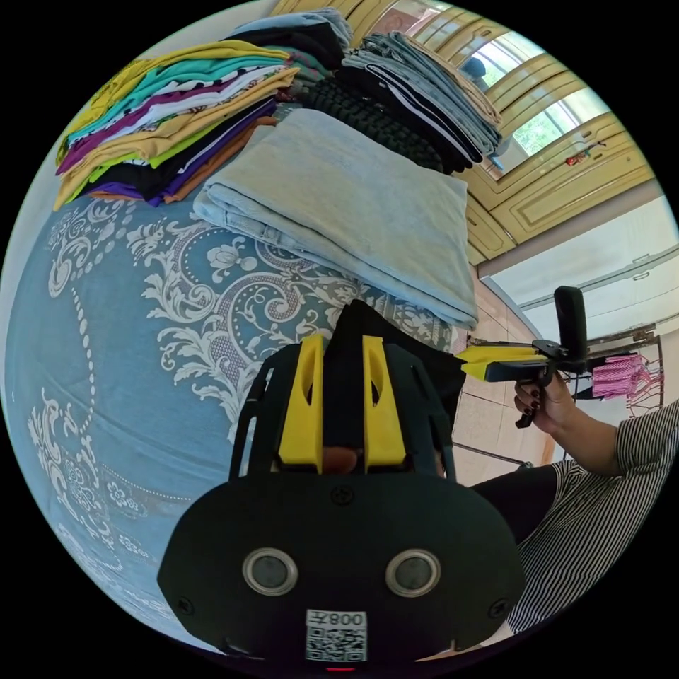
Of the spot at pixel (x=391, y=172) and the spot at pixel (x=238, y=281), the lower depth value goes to the spot at pixel (x=238, y=281).
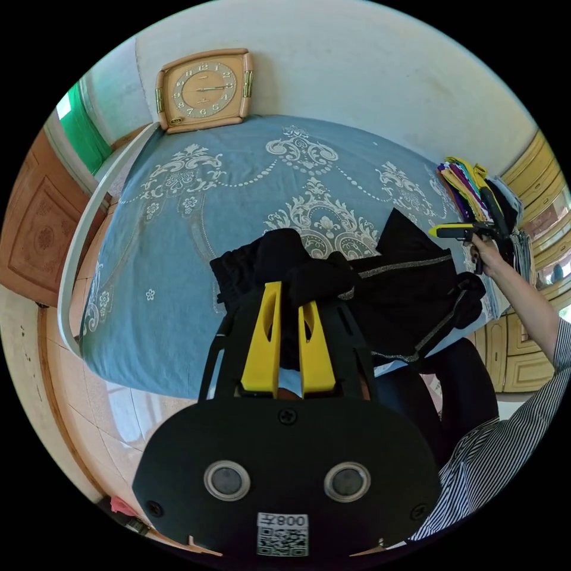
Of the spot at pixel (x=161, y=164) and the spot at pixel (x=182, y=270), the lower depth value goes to the spot at pixel (x=182, y=270).
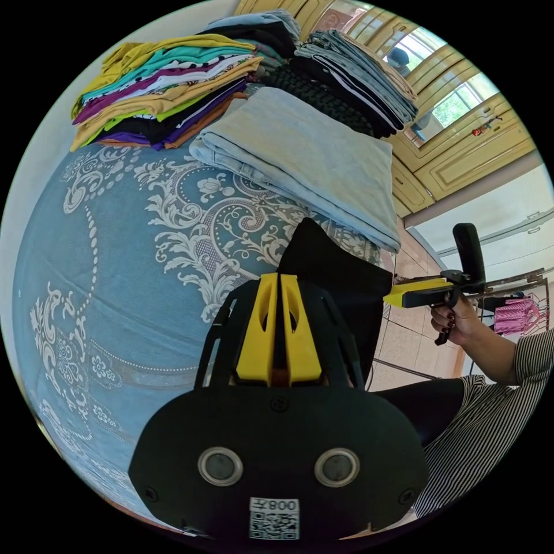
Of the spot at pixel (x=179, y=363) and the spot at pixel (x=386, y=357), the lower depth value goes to the spot at pixel (x=179, y=363).
